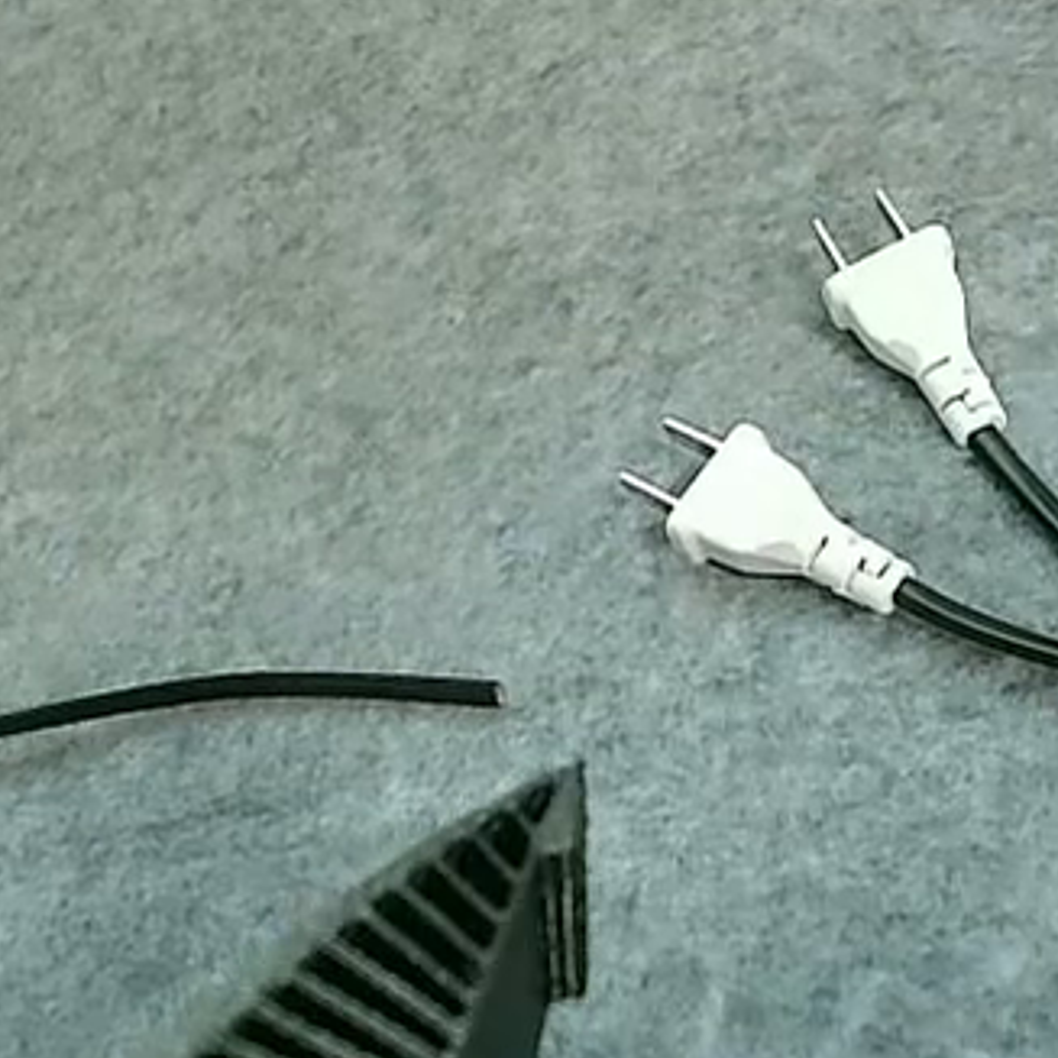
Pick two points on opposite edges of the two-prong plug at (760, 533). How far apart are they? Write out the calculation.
Actual span: about 1.9 cm
Edge pixels: (729, 569), (806, 482)
Span in pixels = sqrt((806 - 729)^2 + (569 - 482)^2) = 116 px
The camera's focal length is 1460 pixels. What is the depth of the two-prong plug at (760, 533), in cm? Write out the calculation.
Distance from the camera = focal length * actual span / span in pixels = 1460 * 1.9 / 116 = 23.9 cm
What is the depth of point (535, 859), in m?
0.116
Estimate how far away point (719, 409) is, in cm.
26.3
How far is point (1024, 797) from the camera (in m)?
0.210
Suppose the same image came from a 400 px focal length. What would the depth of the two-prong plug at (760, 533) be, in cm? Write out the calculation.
Distance from the camera = focal length * actual span / span in pixels = 400 * 1.9 / 116 = 6.6 cm
